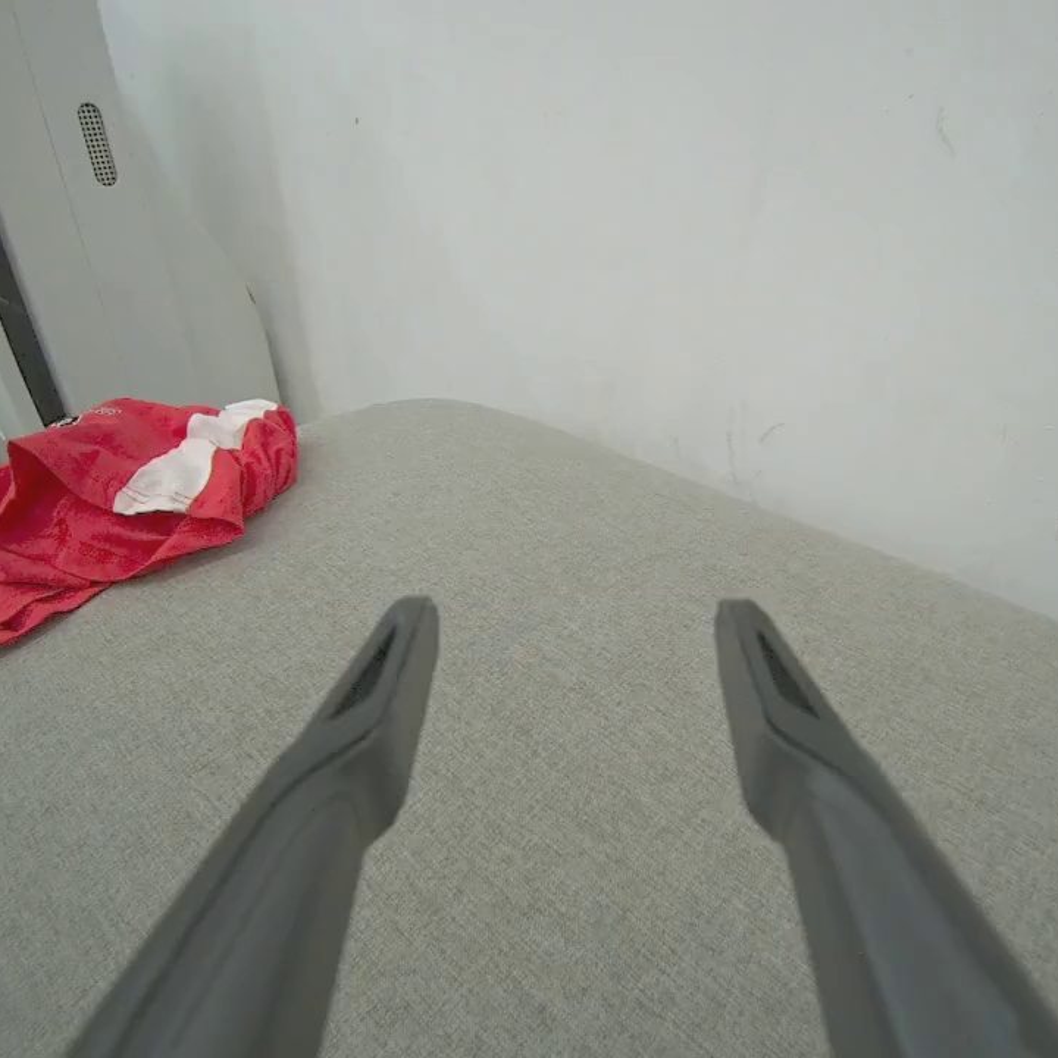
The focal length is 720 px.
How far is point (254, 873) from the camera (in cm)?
6.4
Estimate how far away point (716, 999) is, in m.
0.198
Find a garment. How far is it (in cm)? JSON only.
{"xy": [137, 482], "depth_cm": 40.2}
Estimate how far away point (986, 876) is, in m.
0.229
